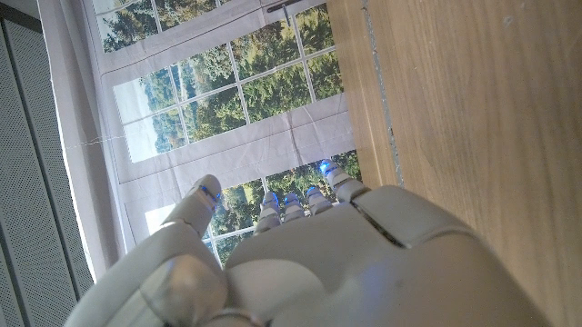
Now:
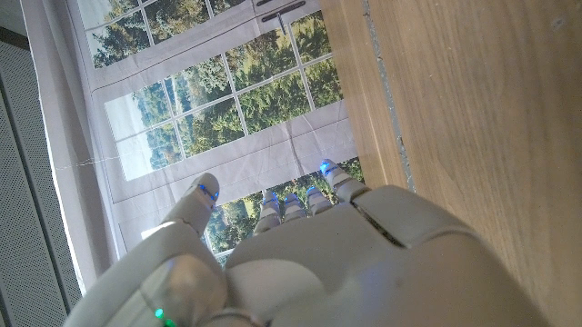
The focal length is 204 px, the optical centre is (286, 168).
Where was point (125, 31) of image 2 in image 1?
[134, 17]
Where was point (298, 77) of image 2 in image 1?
[301, 69]
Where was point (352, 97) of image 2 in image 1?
[352, 91]
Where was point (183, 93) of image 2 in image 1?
[188, 80]
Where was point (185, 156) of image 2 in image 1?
[188, 142]
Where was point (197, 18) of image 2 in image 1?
[204, 6]
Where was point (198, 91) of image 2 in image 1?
[203, 78]
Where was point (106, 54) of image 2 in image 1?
[116, 39]
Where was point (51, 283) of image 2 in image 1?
[59, 259]
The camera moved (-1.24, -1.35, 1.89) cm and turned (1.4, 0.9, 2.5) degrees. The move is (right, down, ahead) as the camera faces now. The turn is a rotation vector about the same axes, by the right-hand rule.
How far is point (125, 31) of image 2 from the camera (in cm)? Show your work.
Same point in image 1: (134, 17)
Lens distortion: small, but non-square pixels can throw off triangulation
Depth ~ 61.2 cm
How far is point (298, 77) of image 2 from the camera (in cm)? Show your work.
Same point in image 1: (301, 69)
Lens distortion: small, but non-square pixels can throw off triangulation
Depth ~ 55.5 cm
